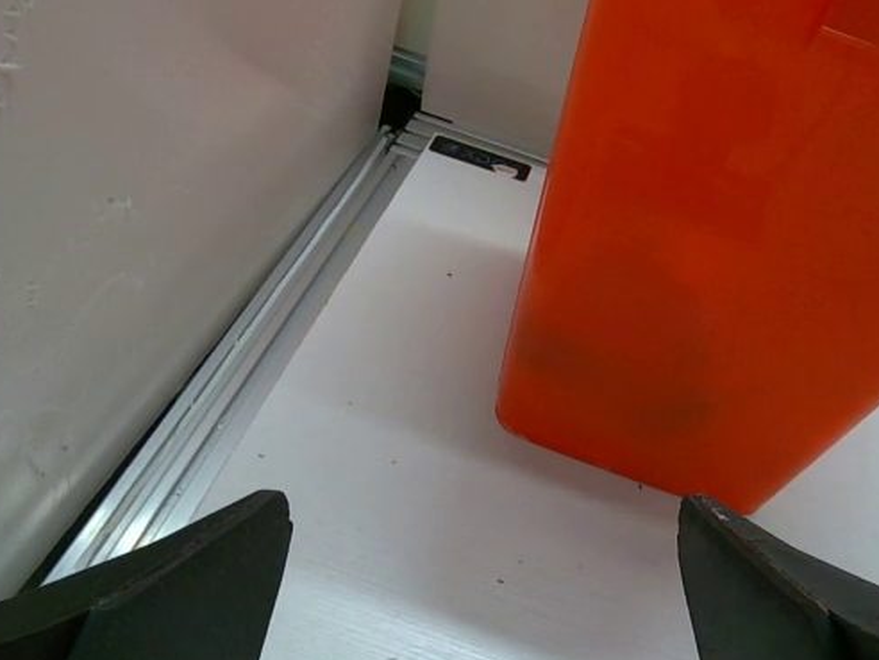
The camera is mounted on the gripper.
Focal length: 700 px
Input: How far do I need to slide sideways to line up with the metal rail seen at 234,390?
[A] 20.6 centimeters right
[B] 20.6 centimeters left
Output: [B]
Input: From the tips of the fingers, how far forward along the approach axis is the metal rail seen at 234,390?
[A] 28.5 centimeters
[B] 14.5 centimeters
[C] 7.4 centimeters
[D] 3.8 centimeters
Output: [A]
